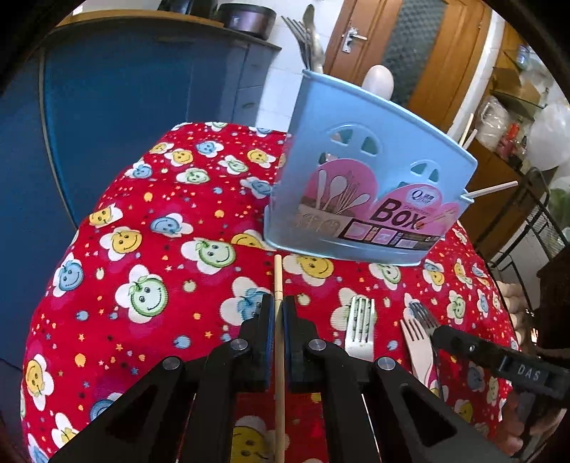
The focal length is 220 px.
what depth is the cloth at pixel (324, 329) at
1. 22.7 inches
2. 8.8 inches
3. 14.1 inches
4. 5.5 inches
4. 5.5 inches
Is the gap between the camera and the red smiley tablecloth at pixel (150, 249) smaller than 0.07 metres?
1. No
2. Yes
1. No
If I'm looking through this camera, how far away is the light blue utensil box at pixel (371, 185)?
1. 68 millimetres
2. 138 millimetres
2. 138 millimetres
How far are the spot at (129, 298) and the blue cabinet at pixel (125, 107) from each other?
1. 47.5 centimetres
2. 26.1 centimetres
1. 47.5 centimetres
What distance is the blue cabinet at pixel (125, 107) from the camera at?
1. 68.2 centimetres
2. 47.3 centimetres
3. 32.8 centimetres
3. 32.8 centimetres
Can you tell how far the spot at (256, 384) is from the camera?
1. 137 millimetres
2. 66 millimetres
2. 66 millimetres
